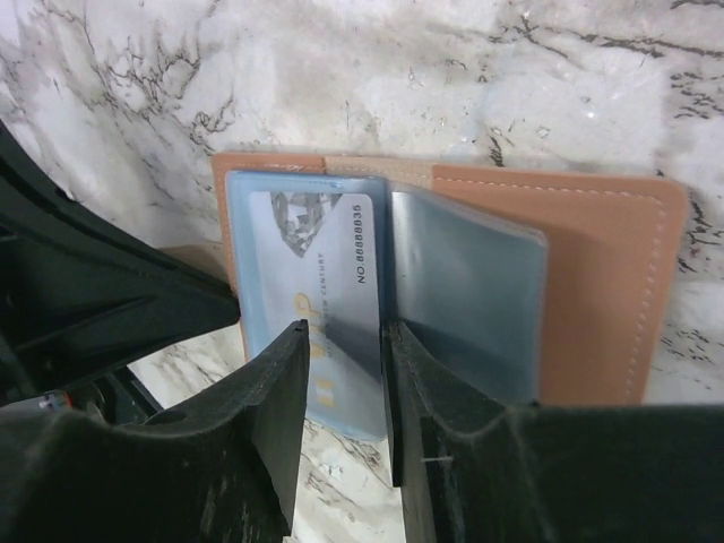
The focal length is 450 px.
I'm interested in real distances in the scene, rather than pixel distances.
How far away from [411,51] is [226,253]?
12.2 cm

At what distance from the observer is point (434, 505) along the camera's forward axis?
5.8 centimetres

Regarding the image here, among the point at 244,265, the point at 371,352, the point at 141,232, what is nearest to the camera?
the point at 371,352

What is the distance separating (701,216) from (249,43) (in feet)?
0.493

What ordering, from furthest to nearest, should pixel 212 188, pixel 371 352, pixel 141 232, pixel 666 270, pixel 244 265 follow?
pixel 141 232
pixel 212 188
pixel 244 265
pixel 371 352
pixel 666 270

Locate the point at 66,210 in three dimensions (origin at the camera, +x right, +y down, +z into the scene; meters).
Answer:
(-0.114, -0.024, 0.167)

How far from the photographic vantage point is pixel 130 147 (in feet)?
0.751

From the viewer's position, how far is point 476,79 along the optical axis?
11.6 cm

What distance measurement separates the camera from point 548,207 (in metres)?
0.109

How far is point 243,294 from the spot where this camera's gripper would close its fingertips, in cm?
5.5

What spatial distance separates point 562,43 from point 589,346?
0.074 m

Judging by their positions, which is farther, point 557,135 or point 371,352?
point 371,352

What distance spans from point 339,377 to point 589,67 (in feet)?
0.392

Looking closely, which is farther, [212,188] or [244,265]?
[212,188]

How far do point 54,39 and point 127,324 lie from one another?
182 millimetres

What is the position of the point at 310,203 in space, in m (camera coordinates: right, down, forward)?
(-0.018, -0.023, 0.143)

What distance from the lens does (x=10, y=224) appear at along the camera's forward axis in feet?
0.465

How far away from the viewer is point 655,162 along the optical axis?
9.8 cm

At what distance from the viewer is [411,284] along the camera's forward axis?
0.133 m

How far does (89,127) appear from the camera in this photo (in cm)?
25.0

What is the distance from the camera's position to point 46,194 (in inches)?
6.46

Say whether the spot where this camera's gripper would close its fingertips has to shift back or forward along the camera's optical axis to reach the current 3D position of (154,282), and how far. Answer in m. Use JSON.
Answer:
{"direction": "forward", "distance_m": 0.028}

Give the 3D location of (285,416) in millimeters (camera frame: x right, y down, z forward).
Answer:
(-19, 33, 104)

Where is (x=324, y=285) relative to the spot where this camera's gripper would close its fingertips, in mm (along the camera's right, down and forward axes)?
(-8, -16, 1)

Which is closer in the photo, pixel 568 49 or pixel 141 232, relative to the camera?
pixel 568 49

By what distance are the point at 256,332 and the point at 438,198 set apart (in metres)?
0.099

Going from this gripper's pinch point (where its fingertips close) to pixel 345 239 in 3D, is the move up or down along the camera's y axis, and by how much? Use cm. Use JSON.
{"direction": "up", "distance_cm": 3.1}
